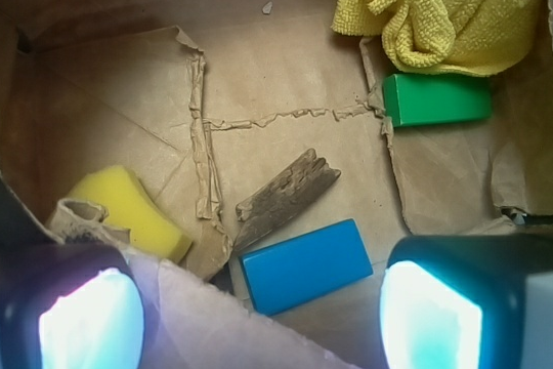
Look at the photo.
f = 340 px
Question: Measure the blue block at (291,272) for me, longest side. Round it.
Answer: Roughly 6 centimetres

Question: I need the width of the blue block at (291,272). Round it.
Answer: Roughly 3 centimetres

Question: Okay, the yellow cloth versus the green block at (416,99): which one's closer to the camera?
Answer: The yellow cloth

